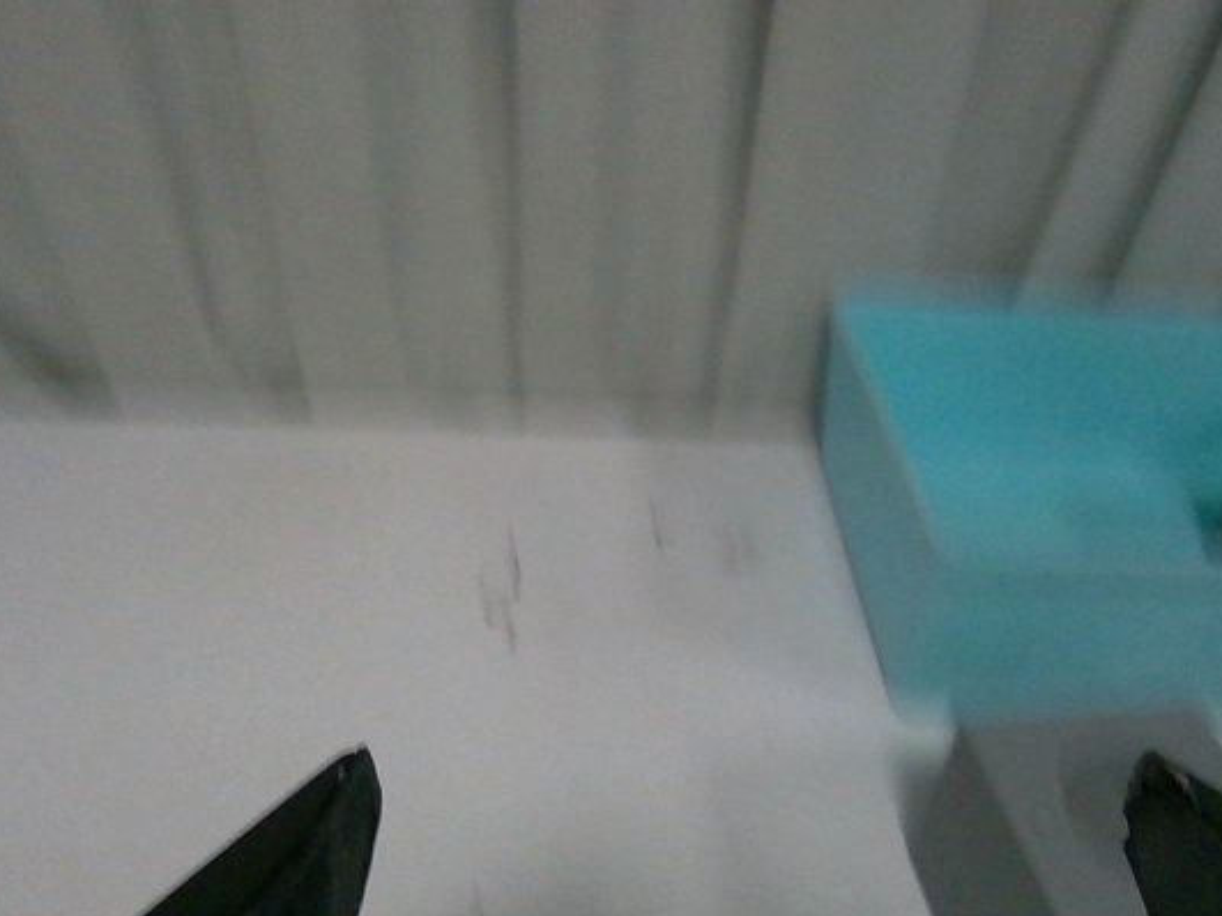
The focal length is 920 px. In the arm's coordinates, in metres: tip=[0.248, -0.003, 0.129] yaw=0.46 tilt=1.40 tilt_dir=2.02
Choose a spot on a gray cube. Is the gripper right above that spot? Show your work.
Gray cube: pixel (1020, 838)
Where the gripper would land: below the image
Offset right in the image ≈ 0.119 m
Offset up in the image ≈ 0.095 m
Image right, in the arm's axes = (cos(yaw), sin(yaw)) = (cos(0.46), sin(0.46)) = (0.896, 0.444)
Image up, in the arm's axes = (-sin(yaw), cos(yaw)) = (-0.444, 0.896)
Move = offset right * image right + offset up * image up = 0.119 * (0.896, 0.444) + 0.095 * (-0.444, 0.896) = (0.064, 0.138) m
Target = tip + move = (0.248, -0.003) + (0.064, 0.138) = (0.312, 0.135) m
Distance to move = sqrt(0.064^2 + 0.138^2) = 0.152 m
Lined up (within 0.02 m)? 0.152 >= 0.02, so no
